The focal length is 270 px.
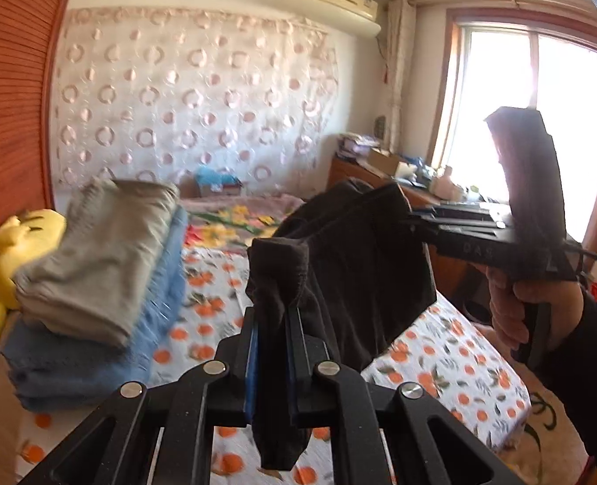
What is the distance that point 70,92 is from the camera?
1.17m

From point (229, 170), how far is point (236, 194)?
296 millimetres

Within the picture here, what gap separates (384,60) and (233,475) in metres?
2.88

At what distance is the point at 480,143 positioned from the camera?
1607 millimetres

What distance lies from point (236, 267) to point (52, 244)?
0.53 metres

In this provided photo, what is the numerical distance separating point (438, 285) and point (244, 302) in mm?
1455

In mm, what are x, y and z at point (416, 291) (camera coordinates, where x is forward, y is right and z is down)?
(172, 82, 33)

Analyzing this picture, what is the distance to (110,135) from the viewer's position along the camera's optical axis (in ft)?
4.89

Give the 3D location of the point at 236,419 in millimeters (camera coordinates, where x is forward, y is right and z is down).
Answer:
(61, -16, 48)

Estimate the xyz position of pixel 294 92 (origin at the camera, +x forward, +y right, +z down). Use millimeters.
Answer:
(1941, -6, -1198)

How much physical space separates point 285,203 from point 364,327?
143.4 cm

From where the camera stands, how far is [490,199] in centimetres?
154.0

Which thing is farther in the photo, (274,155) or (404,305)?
(274,155)

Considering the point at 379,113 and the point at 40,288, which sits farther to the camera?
the point at 379,113

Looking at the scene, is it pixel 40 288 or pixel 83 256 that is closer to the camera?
pixel 40 288

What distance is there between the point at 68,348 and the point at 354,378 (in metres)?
0.22

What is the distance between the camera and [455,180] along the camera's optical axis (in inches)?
66.87

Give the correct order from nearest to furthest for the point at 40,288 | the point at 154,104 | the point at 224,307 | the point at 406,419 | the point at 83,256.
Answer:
the point at 406,419
the point at 40,288
the point at 83,256
the point at 224,307
the point at 154,104

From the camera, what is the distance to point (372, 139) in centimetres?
219.6

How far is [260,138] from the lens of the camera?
2.03m

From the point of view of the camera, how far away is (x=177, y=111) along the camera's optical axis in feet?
5.42

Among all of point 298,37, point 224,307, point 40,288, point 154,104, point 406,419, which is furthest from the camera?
point 298,37

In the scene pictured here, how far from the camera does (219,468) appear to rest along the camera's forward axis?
166 mm
